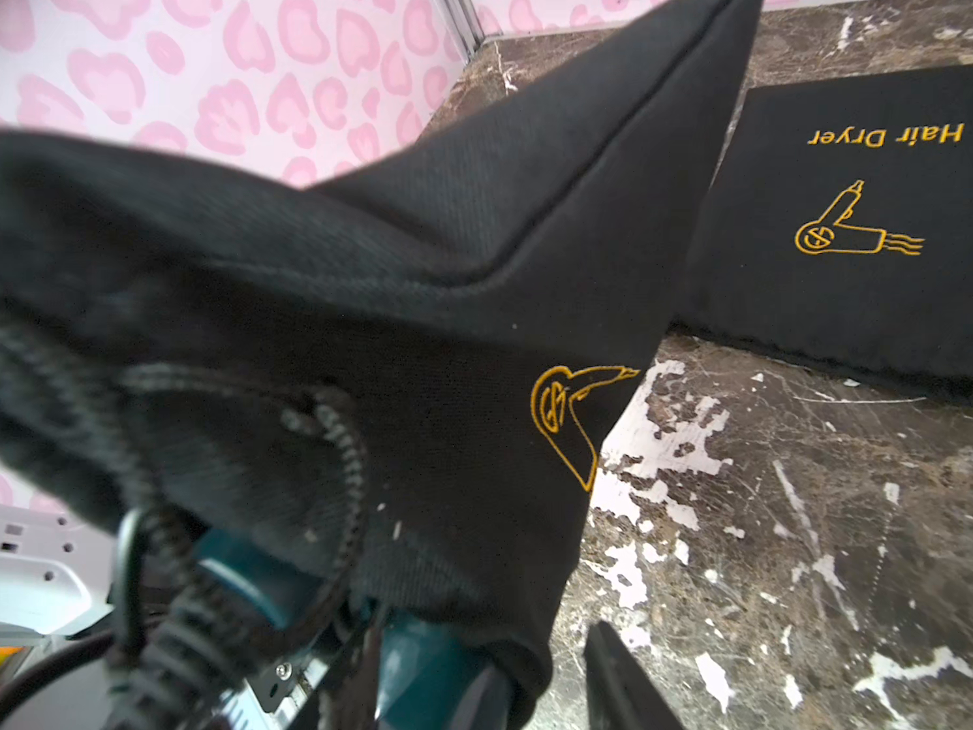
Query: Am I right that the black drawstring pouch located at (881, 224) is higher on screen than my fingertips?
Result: yes
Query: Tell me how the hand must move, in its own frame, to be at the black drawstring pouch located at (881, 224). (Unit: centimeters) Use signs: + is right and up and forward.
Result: (28.6, 4.9, 27.1)
